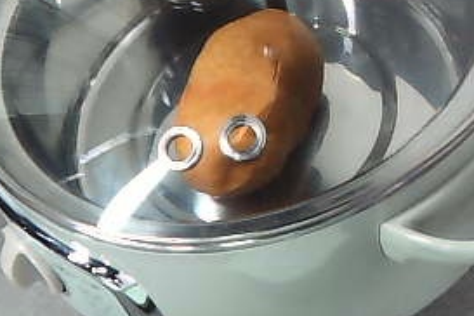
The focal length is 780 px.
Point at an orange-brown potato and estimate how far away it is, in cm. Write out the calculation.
Location: (261, 65)
Edges: (212, 196), (284, 11)
Span in pixels = sqrt((284 - 212)**2 + (196 - 11)**2) = 199 px
True span ~ 9.0 cm
Depth = focal length * true span / span in pixels = 780 * 9.0 / 199 = 35.3 cm
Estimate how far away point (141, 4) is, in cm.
42.8
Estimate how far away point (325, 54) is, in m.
0.412
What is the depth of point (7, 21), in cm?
36.5
